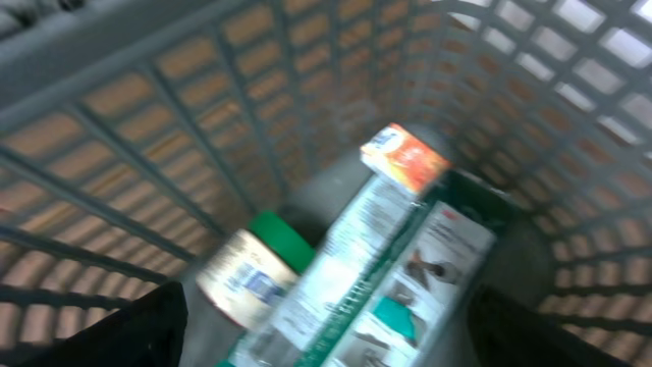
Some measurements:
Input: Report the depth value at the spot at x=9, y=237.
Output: 6.8 in.
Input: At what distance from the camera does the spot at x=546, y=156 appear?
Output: 10.8 in.
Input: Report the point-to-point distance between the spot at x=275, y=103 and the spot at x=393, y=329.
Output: 8.4 in.
